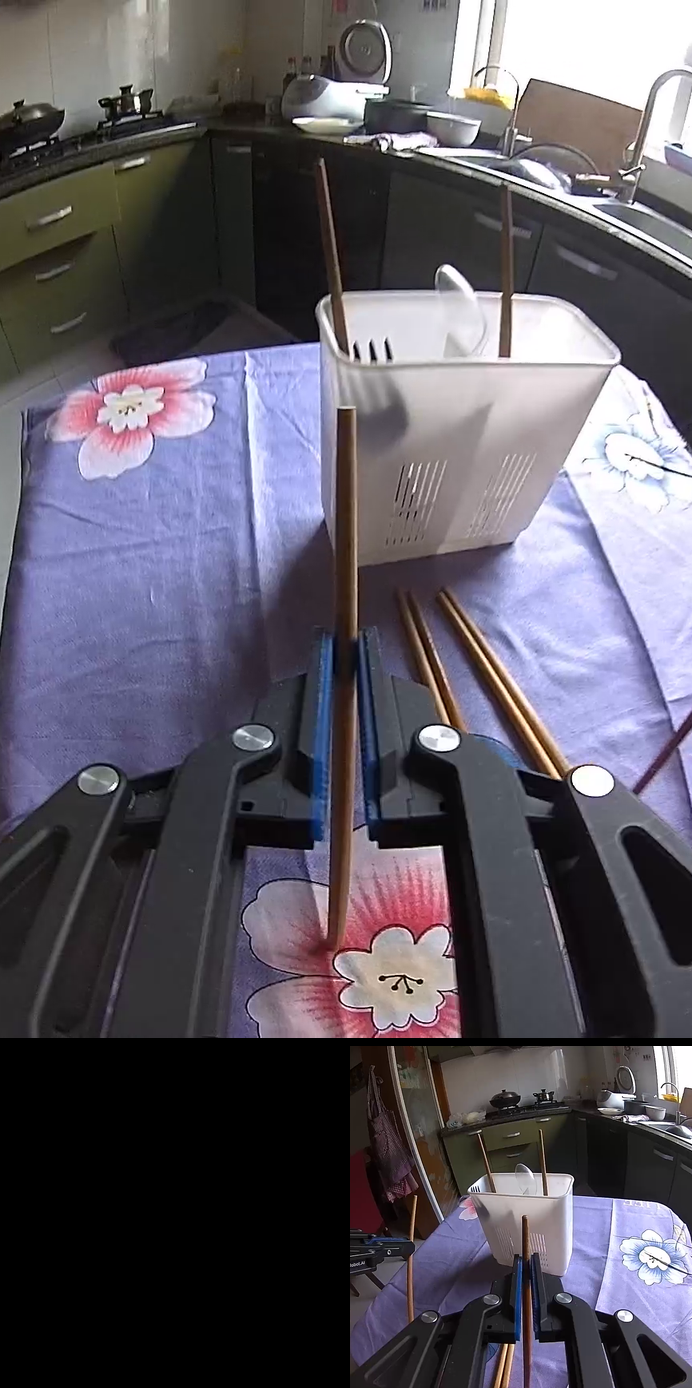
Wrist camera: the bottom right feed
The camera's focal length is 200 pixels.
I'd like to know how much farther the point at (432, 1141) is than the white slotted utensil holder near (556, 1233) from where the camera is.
Approx. 127.1 cm
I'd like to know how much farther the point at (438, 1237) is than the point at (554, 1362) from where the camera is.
Approx. 26.7 cm
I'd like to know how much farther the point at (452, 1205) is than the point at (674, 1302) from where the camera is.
Approx. 163.2 cm
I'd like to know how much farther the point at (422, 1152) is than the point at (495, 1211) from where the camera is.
Approx. 103.7 cm
